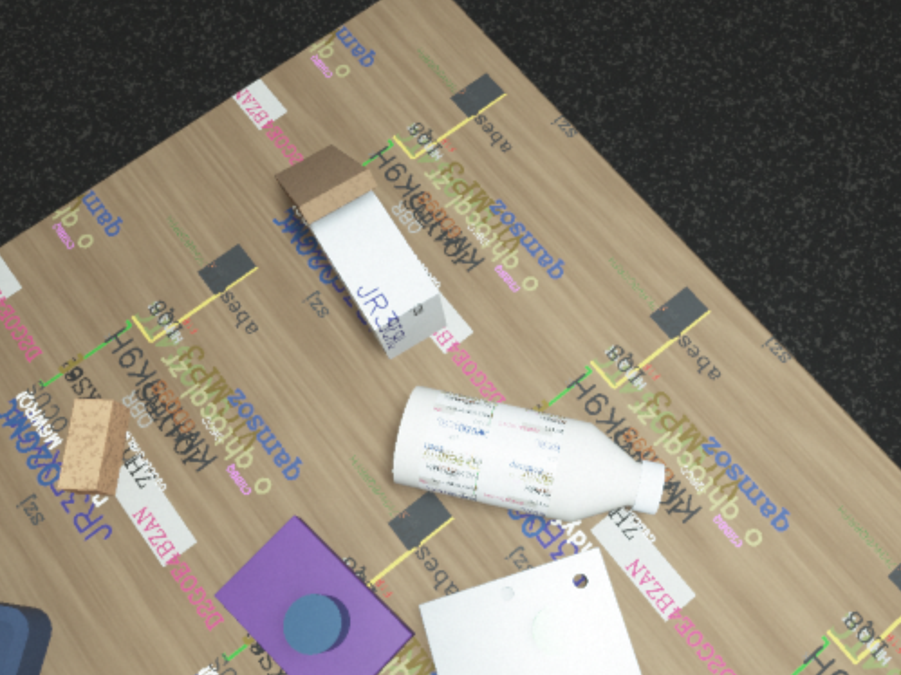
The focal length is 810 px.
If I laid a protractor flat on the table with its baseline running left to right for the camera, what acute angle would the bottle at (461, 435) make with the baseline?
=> about 14°
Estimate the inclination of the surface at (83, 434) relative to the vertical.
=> about 90°
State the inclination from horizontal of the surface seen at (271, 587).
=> about 0°
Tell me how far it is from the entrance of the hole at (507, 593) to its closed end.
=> about 0.013 metres
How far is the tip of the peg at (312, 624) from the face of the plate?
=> about 0.025 metres
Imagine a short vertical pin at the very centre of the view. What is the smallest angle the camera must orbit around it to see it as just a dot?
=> about 19°
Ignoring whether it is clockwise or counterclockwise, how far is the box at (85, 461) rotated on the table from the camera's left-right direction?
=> about 86°
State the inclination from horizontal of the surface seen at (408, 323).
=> about 90°
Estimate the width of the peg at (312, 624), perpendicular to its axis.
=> about 0.032 metres
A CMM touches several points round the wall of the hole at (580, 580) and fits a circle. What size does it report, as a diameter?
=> about 0.009 metres
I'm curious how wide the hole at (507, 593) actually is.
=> about 0.008 metres
